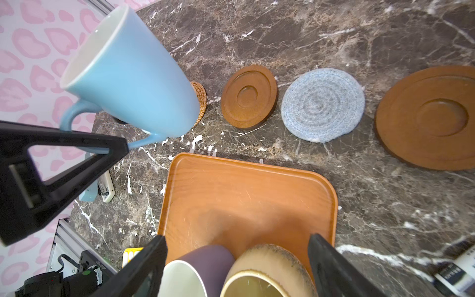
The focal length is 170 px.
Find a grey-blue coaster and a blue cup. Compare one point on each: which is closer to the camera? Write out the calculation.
Grey-blue coaster: pixel (322, 105), depth ≈ 24.1 cm
Blue cup: pixel (128, 77), depth ≈ 12.7 cm
Depths: 12.7 < 24.1
Answer: blue cup
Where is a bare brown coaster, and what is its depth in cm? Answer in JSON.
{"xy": [248, 96], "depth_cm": 30.0}
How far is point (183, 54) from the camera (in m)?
0.414
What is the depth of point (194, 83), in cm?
37.3
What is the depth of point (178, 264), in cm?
22.6
